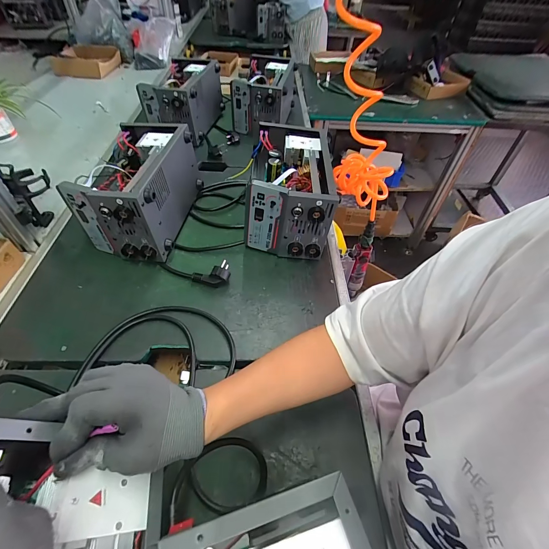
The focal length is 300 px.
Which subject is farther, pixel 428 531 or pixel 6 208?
pixel 6 208

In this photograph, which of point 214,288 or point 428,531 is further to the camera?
point 214,288

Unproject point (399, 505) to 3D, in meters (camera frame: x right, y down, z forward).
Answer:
(0.122, 0.226, 0.295)

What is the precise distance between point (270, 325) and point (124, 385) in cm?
30.3

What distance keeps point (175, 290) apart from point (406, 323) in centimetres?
42.8

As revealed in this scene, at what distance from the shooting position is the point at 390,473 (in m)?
0.325

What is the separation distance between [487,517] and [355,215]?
1523 millimetres

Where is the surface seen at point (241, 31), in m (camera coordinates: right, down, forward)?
(-0.206, -1.519, 1.885)

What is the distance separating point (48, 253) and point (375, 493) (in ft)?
2.495

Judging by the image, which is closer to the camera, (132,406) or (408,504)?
(132,406)

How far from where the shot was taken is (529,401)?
0.187 meters

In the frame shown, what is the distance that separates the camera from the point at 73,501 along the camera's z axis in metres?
0.248

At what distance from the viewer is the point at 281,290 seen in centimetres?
58.8

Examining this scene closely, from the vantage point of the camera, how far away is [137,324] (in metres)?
0.524

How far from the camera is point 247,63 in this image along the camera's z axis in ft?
5.833

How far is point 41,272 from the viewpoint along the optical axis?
0.643 meters

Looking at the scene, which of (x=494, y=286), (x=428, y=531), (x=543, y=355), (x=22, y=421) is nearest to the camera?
(x=543, y=355)

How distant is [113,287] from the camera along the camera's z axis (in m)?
0.578

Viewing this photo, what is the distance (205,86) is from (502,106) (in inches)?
47.28

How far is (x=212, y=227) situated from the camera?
0.701 meters

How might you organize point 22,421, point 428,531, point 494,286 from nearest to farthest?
1. point 494,286
2. point 22,421
3. point 428,531

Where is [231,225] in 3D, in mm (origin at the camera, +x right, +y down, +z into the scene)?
(-99, -112, 695)

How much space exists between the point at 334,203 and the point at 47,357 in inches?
21.33
